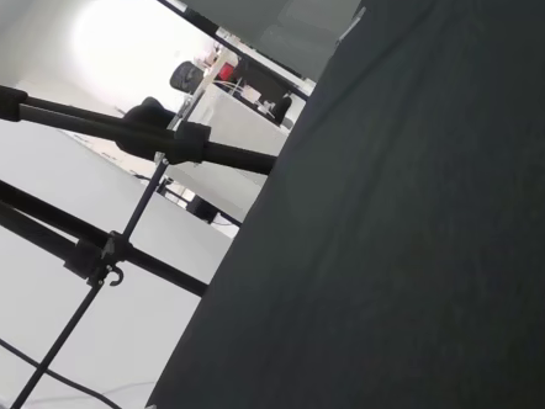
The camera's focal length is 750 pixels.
What is the distance between the camera and the surface at (181,315)?
Answer:
Roughly 2.17m.
In this picture, how far from the camera is the surface at (24,335)?
Answer:
Roughly 1.90m.
Tell me how far into the scene the surface at (47,134) sits, measured from the camera.
Answer:
Roughly 2.24m.
